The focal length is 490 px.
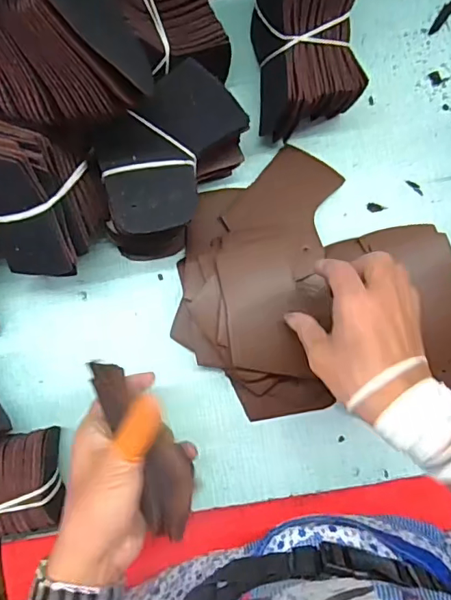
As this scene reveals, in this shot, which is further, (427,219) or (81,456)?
(427,219)

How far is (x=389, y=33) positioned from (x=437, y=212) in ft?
0.603

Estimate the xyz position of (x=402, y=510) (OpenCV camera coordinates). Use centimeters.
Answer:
(16.0, 19.1, 45.9)

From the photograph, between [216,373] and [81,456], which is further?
[216,373]

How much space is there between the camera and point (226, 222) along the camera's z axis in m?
0.450

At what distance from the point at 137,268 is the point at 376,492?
1.002 ft

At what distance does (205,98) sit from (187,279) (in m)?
0.157

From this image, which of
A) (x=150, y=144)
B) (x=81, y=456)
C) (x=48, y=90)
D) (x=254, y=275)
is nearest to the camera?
(x=48, y=90)

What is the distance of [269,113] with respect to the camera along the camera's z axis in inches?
17.63

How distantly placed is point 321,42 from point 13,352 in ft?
1.252

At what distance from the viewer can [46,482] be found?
1.315 feet

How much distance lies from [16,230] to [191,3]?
0.236 meters

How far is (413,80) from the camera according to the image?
0.478m

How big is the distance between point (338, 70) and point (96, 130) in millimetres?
205

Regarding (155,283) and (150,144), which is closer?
(150,144)

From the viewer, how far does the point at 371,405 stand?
324 millimetres

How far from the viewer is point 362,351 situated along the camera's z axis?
0.324 metres

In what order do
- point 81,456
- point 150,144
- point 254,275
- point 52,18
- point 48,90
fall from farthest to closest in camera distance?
point 254,275, point 150,144, point 81,456, point 48,90, point 52,18

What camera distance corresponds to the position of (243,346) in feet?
1.378

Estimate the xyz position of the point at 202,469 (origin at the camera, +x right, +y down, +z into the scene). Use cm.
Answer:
(-2.2, 15.6, 45.8)

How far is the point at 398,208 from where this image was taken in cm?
47.2

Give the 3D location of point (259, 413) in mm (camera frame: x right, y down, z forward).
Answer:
(31, 104, 458)

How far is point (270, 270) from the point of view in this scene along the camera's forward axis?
43.5cm
